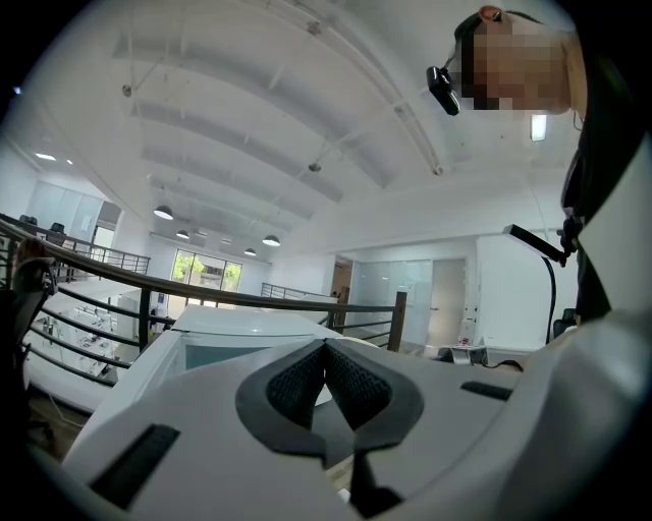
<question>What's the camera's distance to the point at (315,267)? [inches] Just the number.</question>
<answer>201.4</answer>
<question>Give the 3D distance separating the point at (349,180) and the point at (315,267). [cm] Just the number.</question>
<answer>286.0</answer>
